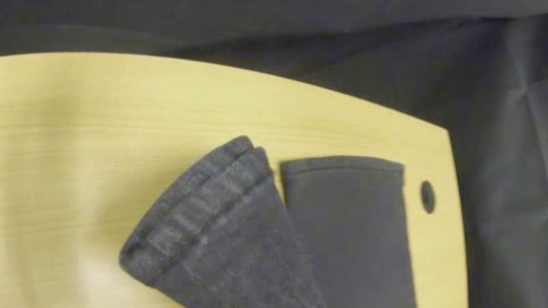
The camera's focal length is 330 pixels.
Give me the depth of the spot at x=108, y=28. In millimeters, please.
794
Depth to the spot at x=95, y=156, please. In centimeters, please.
23.6
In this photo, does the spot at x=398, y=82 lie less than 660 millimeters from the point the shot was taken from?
No.
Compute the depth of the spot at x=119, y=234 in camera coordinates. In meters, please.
0.224
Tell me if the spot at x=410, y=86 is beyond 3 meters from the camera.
No.
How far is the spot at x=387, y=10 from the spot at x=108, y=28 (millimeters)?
827
